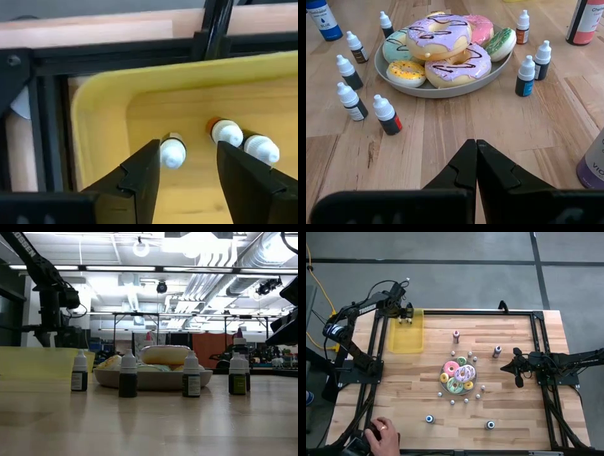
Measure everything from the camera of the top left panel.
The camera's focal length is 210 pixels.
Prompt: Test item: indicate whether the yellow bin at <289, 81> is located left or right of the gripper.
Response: right

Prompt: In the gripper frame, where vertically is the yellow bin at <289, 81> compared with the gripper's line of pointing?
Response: 1.0 inches up

